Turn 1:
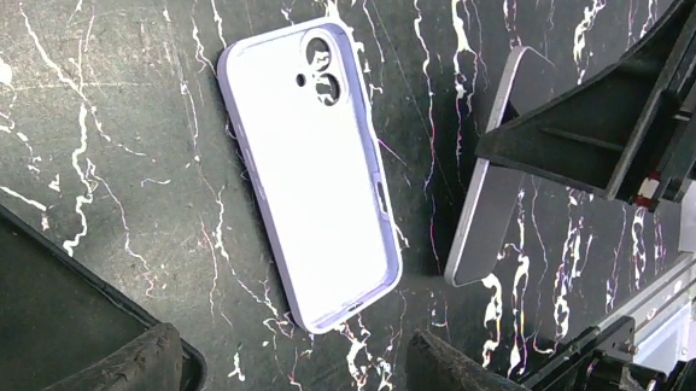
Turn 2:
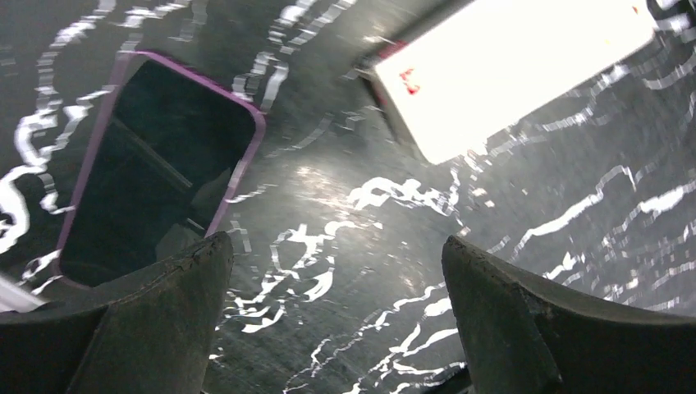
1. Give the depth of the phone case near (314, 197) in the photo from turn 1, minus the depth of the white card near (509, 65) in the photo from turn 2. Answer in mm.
123
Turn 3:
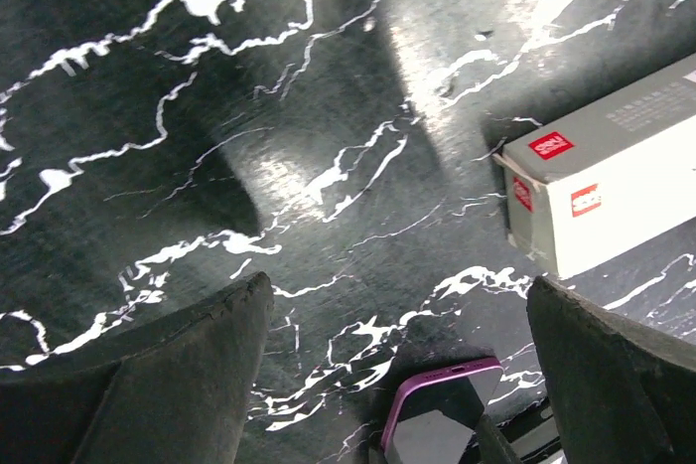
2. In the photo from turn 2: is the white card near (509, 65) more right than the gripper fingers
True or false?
True.
